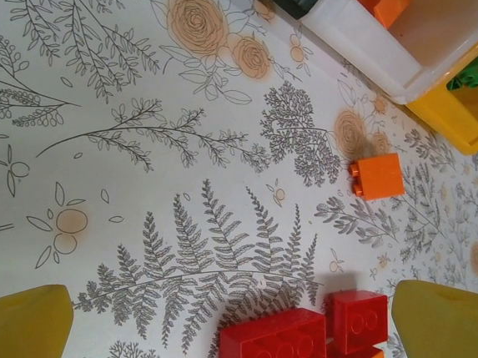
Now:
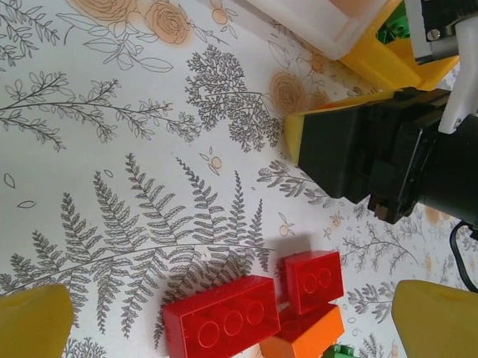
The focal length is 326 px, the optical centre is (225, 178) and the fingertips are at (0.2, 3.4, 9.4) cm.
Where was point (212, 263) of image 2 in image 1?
[266, 292]
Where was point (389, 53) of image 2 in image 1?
[455, 101]
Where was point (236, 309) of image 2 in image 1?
[288, 341]
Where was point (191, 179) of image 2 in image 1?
[256, 208]
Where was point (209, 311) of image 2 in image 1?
[264, 340]
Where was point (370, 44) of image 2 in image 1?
[439, 93]
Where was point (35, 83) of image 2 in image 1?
[135, 107]
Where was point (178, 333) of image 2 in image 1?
out of view
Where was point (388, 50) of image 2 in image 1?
[454, 98]
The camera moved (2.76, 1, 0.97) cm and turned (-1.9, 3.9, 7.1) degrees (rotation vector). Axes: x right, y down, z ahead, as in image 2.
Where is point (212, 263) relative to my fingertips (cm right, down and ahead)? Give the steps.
Match in image 1: (266, 292)
Lens distortion: small
Without the rotation = (266, 292) rotated by (1.9, -3.9, -7.1) degrees = (256, 275)
Parallax in x = 256 - 212 = 44 px
Pixels from centre = 256 - 225 = 31 px
Depth = (focal length * move right - pixels from centre * move ahead) / parallax = (326 * 2.76 - 31 * 0.97) / 44 = (899.76 - 30.07) / 44 = 869.69 / 44 = 19.8 cm
Right of the camera = (x - centre x) * depth / focal length = (212 - 225) * 19.8 / 326 = -0.8 cm
Down from the camera = (y - centre y) * depth / focal length = (263 - 178) * 19.8 / 326 = 5.2 cm
Offset = (right, down, depth) - fingertips = (-0.8, 5.2, 19.8) - (0.2, 3.4, 9.4) = (-1.0, 1.8, 10.4) cm
Is that point where the fingertips would close? no
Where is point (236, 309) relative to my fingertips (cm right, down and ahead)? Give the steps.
Match in image 1: (288, 341)
Lens distortion: small
Without the rotation = (288, 341) rotated by (1.9, -3.9, -7.1) degrees = (283, 318)
Parallax in x = 283 - 236 = 47 px
Pixels from centre = 283 - 225 = 58 px
Depth = (focal length * move right - pixels from centre * move ahead) / parallax = (326 * 2.76 - 58 * 0.97) / 47 = (899.76 - 56.26) / 47 = 843.5 / 47 = 17.9 cm
Right of the camera = (x - centre x) * depth / focal length = (236 - 225) * 17.9 / 326 = 0.6 cm
Down from the camera = (y - centre y) * depth / focal length = (309 - 178) * 17.9 / 326 = 7.2 cm
Offset = (right, down, depth) - fingertips = (0.6, 7.2, 17.9) - (0.2, 3.4, 9.4) = (0.4, 3.8, 8.5) cm
Is that point where the fingertips would close? no
